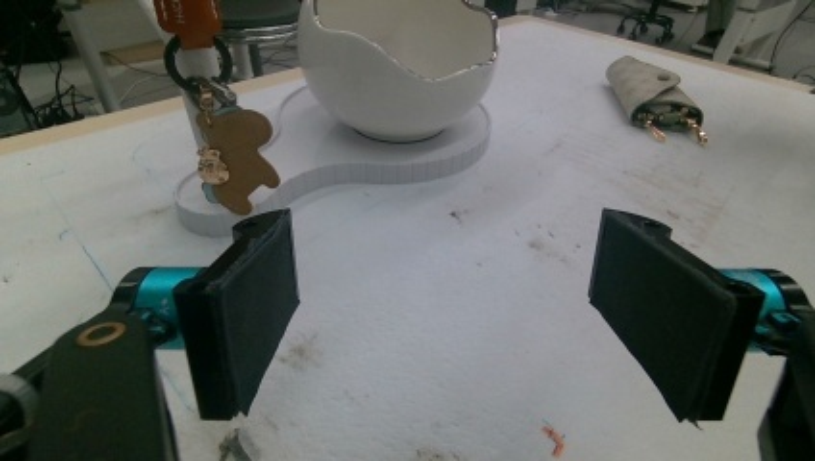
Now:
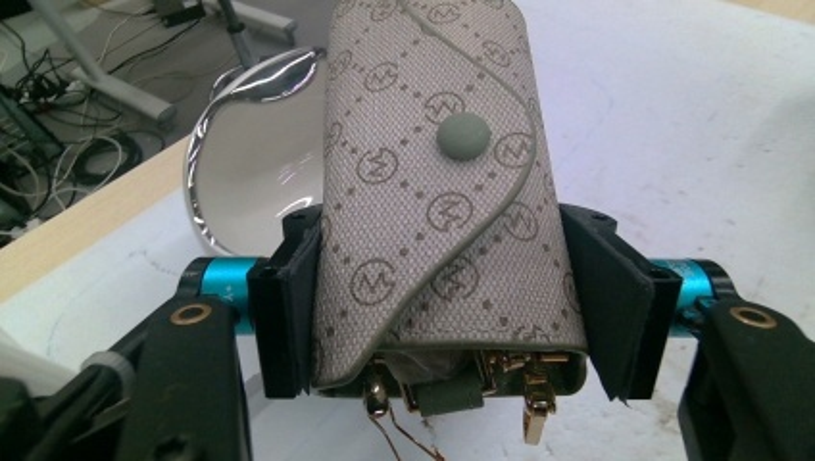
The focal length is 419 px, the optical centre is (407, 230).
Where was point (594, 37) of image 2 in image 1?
[573, 62]
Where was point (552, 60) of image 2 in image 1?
[542, 69]
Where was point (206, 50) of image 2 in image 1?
hidden
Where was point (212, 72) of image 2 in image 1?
hidden
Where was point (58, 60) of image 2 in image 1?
[80, 97]
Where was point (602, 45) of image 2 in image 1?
[579, 66]
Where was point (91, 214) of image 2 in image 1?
[164, 107]
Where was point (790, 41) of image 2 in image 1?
[712, 80]
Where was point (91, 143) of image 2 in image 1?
hidden
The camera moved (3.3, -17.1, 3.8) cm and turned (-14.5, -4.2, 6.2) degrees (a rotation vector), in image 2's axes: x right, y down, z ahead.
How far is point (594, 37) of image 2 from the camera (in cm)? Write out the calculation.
In image 1: (573, 62)
Lens distortion: small
With the camera's turn undone = (573, 62) rotated by (14.5, 4.2, -6.2) degrees = (611, -111)
Shift in y = -111 − 37 = -148 px
Pixels from centre = -111 − 230 = -341 px
Depth = (focal length × move down − pixels from centre × move ahead) ÷ shift = (419 × (-17.1) − (-341) × 3.8) ÷ (-148) = (-7164.9 − (-1295.8)) ÷ (-148) = -5869.1 ÷ (-148) = 39.7 cm
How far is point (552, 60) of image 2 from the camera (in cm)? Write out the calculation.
In image 1: (542, 69)
Lens distortion: small
With the camera's turn undone = (542, 69) rotated by (14.5, 4.2, -6.2) degrees = (573, -95)
Shift in y = -95 − 60 = -155 px
Pixels from centre = -95 − 230 = -325 px
Depth = (focal length × move down − pixels from centre × move ahead) ÷ shift = (419 × (-17.1) − (-325) × 3.8) ÷ (-155) = (-7164.9 − (-1235)) ÷ (-155) = -5929.9 ÷ (-155) = 38.3 cm
